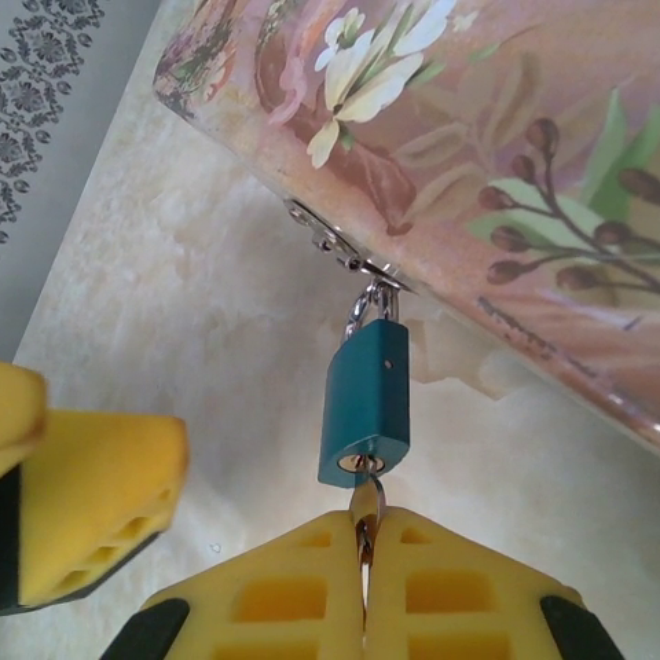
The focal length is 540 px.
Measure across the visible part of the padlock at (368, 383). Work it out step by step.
Real span ≈ 1.5 cm
Opposite edges: (327, 380), (408, 387)
Span in the image = sqrt((408 - 327)^2 + (387 - 380)^2) = 81 px
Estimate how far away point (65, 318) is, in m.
0.459
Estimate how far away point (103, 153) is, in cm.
54.2
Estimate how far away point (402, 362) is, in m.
0.098
